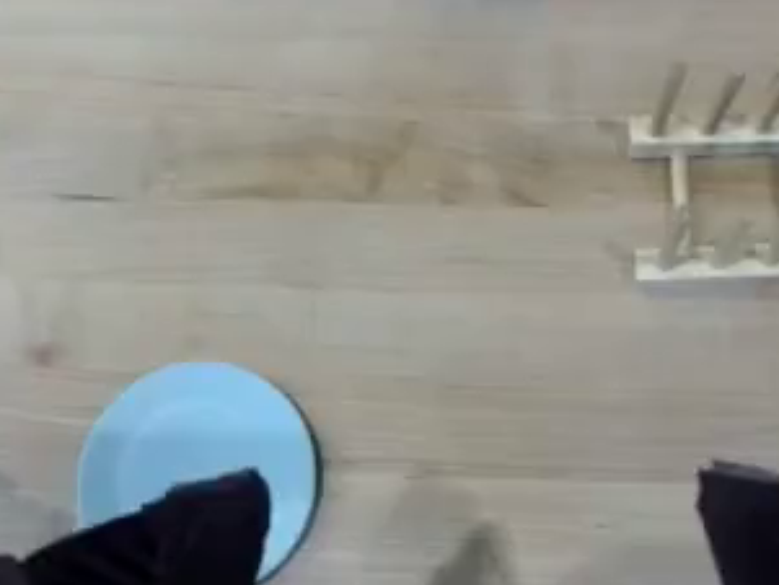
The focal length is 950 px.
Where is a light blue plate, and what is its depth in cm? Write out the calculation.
Location: (203, 420)
Opposite edges: (94, 426), (319, 495)
Size in the image = √((319 - 94)² + (495 - 426)²) = 235 px
True size ≈ 11.5 cm
Depth = focal length · true size / size in the image = 950 · 11.5 / 235 = 46.5 cm
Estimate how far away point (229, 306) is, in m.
0.469
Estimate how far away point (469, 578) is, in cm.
43.9
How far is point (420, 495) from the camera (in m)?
0.447
